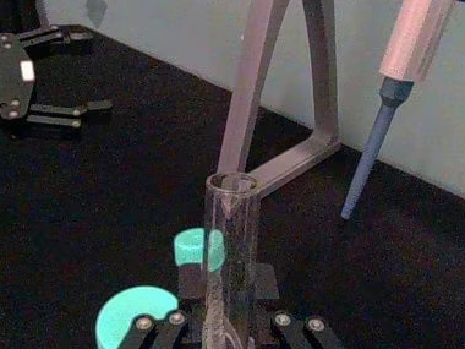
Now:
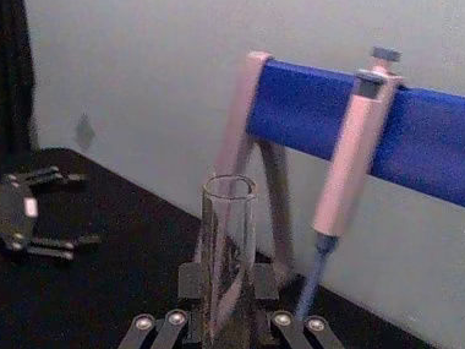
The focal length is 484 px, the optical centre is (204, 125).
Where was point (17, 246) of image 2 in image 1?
[14, 115]
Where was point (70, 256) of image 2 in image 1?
[77, 124]
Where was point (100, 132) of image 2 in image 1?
[112, 3]
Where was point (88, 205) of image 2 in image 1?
[104, 80]
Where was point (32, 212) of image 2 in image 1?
[29, 76]
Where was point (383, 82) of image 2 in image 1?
out of view
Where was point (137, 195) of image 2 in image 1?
[157, 68]
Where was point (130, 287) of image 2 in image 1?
[154, 162]
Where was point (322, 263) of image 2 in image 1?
[389, 118]
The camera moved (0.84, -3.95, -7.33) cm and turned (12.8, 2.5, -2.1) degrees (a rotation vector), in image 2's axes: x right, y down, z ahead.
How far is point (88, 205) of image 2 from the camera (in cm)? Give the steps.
In image 1: (104, 80)
Lens distortion: small
Without the rotation = (104, 80) rotated by (-12.8, -2.5, 2.1) degrees = (81, 185)
Disparity in y = 185 - 205 = -20 px
Pixels from centre = 185 - 125 = 60 px
Depth = (focal length * move down - pixels from centre * move ahead) / disparity = (484 * (-3.95) - 60 * (-7.33)) / (-20) = (-1911.8 - (-439.8)) / (-20) = -1472 / (-20) = 73.6 cm
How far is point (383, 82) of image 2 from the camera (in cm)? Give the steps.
In image 1: out of view, so can't triangulate
Depth by eye ≈ 32.2 cm
